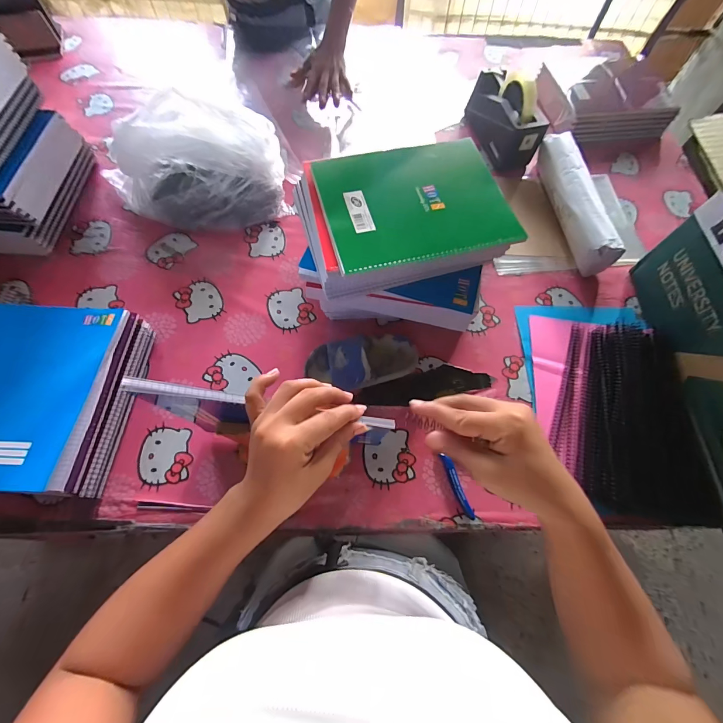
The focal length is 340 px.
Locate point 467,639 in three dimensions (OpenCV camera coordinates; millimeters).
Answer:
(72, 189, 228)

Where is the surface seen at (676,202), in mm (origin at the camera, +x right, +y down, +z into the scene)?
(675, -342, 719)

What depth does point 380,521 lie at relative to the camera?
460 millimetres

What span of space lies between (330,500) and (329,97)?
0.898 m

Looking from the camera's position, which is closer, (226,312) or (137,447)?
(137,447)

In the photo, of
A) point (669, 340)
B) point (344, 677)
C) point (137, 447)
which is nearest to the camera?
point (344, 677)

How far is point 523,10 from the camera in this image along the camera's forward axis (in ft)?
4.441

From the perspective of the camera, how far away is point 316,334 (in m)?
0.566

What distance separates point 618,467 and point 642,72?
196.7 cm

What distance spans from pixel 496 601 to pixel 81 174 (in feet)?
5.141

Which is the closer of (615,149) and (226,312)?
(226,312)

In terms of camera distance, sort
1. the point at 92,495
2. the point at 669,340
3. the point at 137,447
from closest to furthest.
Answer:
the point at 92,495 → the point at 137,447 → the point at 669,340

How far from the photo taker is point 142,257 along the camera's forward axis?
619 millimetres

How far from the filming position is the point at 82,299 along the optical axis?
0.575m

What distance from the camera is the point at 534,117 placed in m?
0.669

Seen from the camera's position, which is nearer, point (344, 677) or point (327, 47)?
point (344, 677)

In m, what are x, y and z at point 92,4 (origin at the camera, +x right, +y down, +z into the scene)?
(-1.138, -1.506, 1.418)

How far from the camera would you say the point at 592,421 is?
0.507 meters

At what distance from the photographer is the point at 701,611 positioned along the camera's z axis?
46.12 inches

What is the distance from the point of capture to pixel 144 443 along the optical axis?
486mm

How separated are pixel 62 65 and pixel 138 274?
68.9 cm

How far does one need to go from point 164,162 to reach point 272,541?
31.95 inches

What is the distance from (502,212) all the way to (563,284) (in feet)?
0.820
